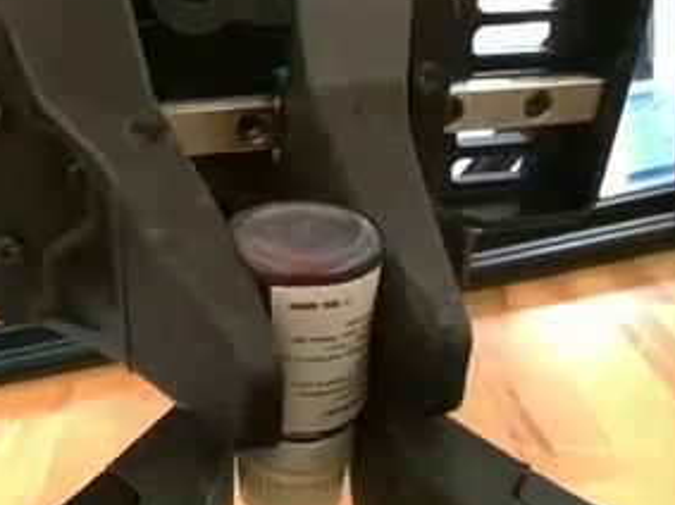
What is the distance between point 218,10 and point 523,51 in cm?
6.4

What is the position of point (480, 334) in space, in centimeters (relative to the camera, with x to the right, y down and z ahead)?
(9.6, 5.8, 55.5)

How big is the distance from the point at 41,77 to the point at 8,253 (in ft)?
0.10

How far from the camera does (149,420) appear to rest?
0.52m

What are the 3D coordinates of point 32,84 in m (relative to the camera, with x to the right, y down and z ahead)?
(-0.045, -0.025, 0.110)

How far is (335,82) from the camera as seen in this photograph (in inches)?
5.12

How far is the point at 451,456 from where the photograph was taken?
0.08m

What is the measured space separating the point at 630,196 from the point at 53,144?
1.946 ft

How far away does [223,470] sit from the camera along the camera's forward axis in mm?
79

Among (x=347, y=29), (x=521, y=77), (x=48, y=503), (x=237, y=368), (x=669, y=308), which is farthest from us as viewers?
(x=669, y=308)

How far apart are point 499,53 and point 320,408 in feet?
0.32

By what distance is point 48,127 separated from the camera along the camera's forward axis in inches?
4.42

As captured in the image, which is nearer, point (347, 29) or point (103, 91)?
point (103, 91)

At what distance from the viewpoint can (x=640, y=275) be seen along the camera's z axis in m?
0.59

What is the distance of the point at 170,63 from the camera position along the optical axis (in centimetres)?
14.6

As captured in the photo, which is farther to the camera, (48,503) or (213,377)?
(48,503)

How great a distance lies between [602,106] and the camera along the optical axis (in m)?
0.17

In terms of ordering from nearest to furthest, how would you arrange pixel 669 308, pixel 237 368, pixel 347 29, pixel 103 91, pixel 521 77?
pixel 237 368 → pixel 103 91 → pixel 347 29 → pixel 521 77 → pixel 669 308

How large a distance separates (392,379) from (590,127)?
0.329 ft

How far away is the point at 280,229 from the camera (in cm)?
10.0

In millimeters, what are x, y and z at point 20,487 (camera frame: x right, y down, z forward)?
(-208, 154, 477)

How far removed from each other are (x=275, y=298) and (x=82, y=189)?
4.5cm

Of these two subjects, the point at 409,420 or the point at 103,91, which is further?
the point at 103,91
